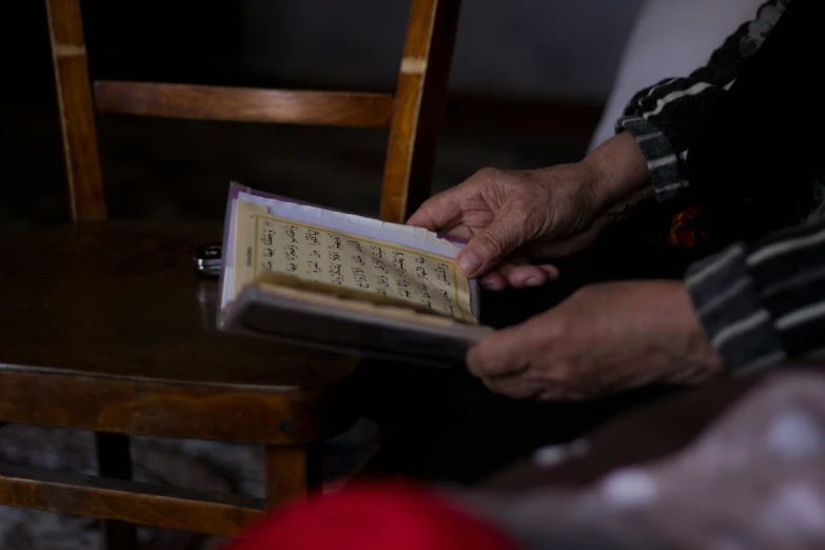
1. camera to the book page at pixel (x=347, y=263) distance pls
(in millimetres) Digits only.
1021
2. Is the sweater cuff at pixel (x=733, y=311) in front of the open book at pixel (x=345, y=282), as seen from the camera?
yes
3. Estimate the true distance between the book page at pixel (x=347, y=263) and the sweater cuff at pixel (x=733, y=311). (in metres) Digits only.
0.327
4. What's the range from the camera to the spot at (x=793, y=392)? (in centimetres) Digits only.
67.1
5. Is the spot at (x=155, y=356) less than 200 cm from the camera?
yes
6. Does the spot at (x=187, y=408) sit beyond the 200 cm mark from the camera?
no
